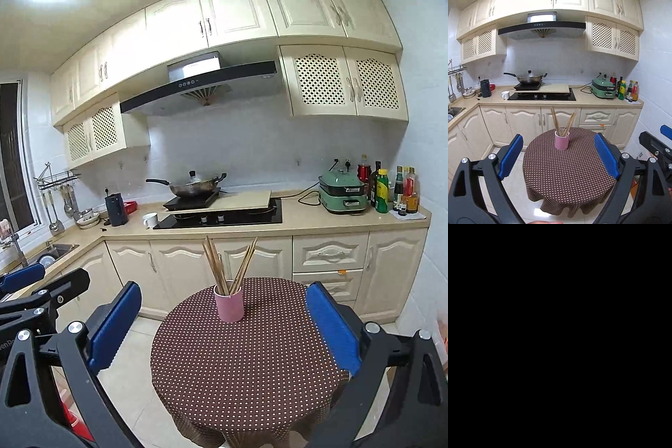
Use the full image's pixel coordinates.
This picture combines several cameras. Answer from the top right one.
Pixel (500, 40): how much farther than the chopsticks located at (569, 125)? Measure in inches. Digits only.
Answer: 14.5
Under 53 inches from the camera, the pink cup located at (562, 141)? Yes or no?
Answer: yes
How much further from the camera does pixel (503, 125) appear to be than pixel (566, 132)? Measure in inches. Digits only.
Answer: 21.1
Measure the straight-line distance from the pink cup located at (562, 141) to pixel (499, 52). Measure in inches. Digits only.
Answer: 50.4
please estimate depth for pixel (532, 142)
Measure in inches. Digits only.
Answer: 25.9
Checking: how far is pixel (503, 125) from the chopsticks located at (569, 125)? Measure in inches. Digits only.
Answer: 35.7
